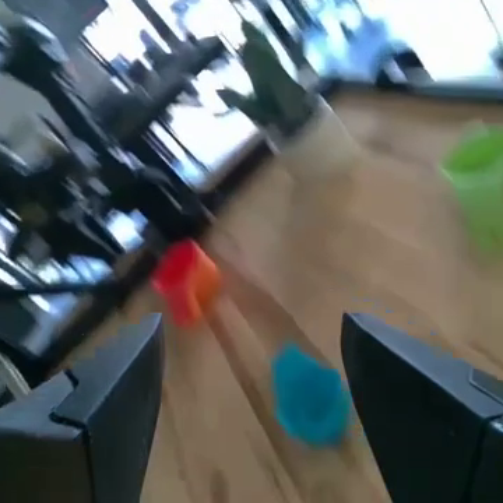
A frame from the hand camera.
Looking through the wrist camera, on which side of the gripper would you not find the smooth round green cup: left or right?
left
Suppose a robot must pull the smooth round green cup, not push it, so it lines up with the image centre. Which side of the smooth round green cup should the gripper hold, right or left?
left
